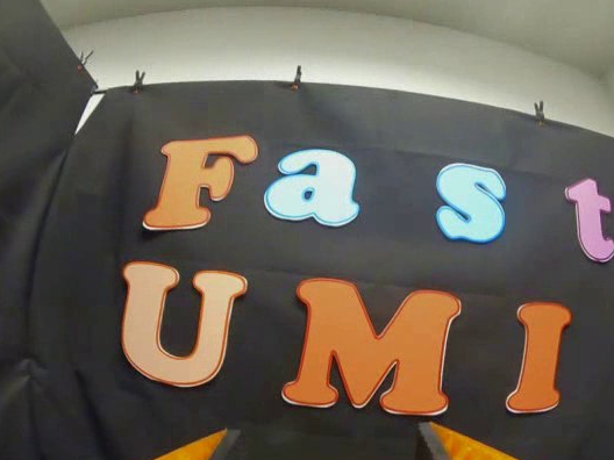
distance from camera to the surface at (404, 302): 0.75 metres
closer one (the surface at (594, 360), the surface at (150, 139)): the surface at (594, 360)
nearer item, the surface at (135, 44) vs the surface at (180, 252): the surface at (180, 252)
